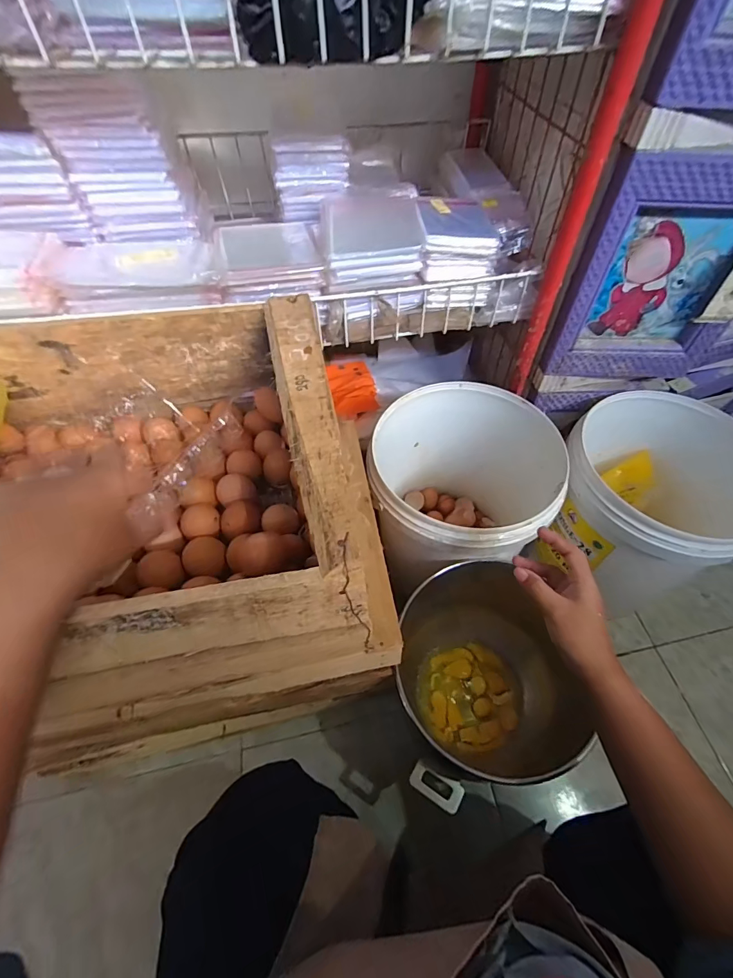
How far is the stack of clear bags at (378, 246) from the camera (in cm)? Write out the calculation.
Opposite edges: (361, 190), (361, 319)
Actual size ≈ 18.3 cm
Size in pixels = 319 - 190 = 129 px
Focal length ≈ 410 px
Depth = focal length * actual size / size in pixels = 410 * 18.3 / 129 = 58.2 cm
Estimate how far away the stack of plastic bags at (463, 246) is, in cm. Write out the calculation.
Opposite edges: (458, 199), (458, 308)
Actual size ≈ 15.9 cm
Size in pixels = 308 - 199 = 109 px
Depth = focal length * actual size / size in pixels = 410 * 15.9 / 109 = 59.8 cm
